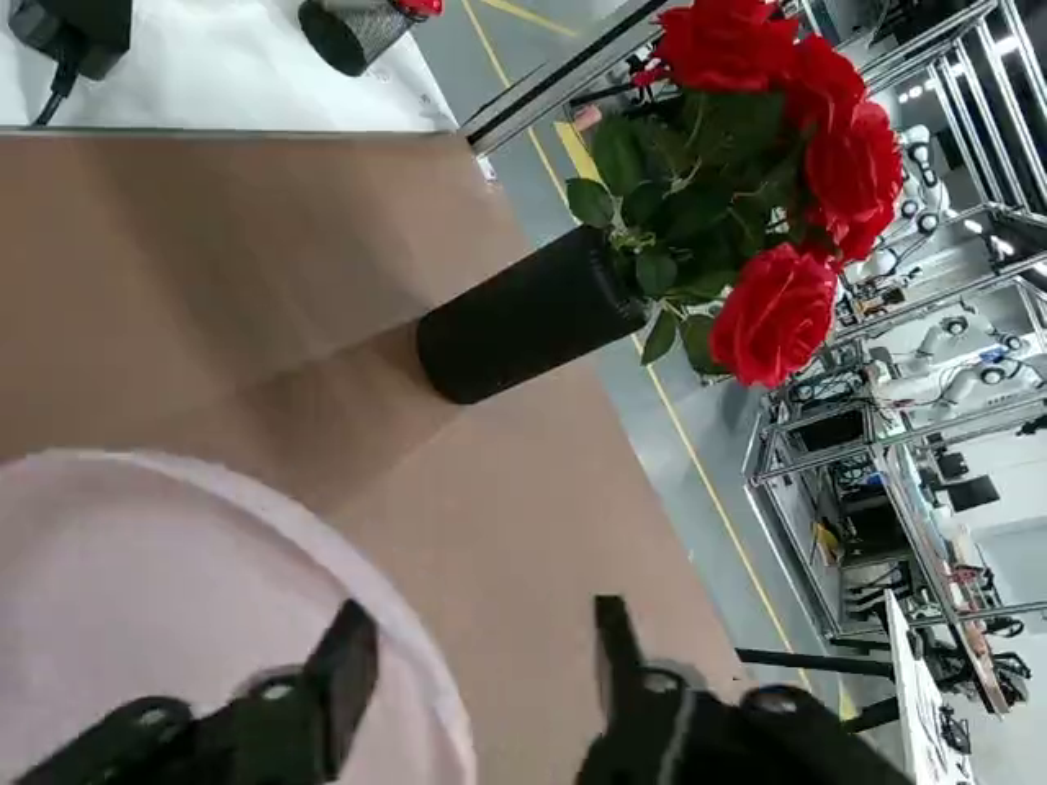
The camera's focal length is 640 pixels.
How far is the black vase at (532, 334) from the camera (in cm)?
52.3
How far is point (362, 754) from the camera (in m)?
0.175
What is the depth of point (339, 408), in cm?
47.1
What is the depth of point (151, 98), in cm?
43.4
